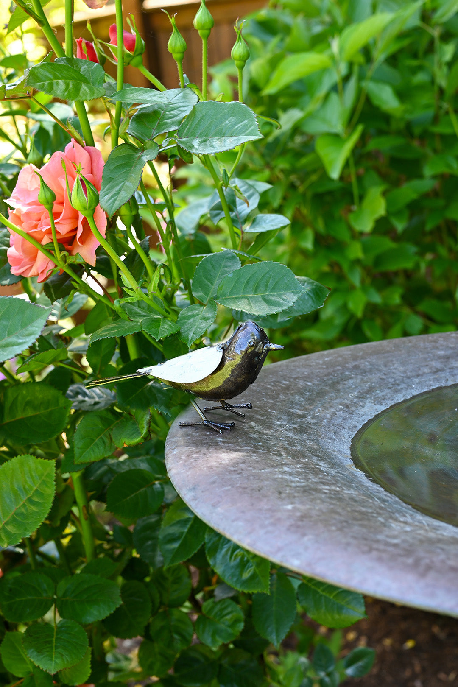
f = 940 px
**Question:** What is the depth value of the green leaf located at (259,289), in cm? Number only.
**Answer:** 68

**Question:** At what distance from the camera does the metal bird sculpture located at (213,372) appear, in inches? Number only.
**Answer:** 26

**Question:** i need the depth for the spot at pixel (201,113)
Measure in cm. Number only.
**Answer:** 68

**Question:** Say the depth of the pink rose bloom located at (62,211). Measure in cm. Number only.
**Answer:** 70

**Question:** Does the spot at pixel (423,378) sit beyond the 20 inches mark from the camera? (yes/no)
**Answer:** Yes.

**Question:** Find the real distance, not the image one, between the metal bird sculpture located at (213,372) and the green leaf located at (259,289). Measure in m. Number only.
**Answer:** 0.07

